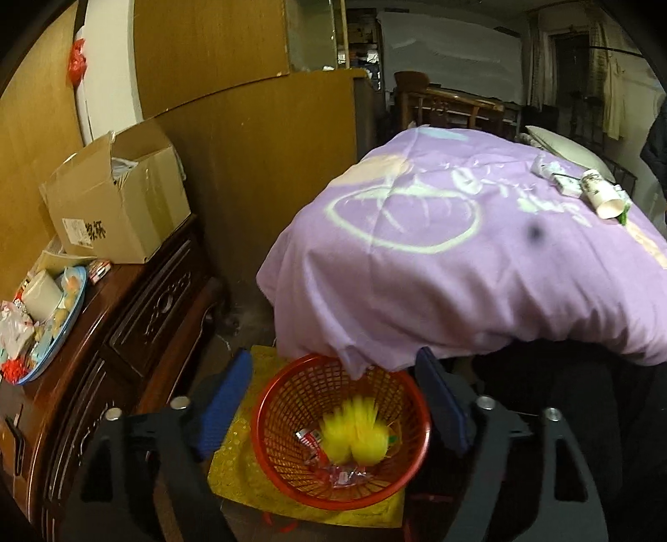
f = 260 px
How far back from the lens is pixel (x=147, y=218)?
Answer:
Maybe 377 millimeters.
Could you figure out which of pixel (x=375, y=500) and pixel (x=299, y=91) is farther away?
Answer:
Pixel (x=299, y=91).
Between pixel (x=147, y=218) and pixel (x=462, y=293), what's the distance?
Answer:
About 510 millimeters apart.
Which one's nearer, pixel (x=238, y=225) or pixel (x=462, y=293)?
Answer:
The closer one is pixel (x=462, y=293).
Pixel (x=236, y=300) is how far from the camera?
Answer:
Looks like 799 millimeters.
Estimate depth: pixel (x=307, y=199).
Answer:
I'd estimate 538 millimeters.
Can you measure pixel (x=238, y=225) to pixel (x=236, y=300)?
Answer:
About 290 millimeters.
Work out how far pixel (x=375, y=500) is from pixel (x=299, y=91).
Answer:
That's roughly 625 millimeters.
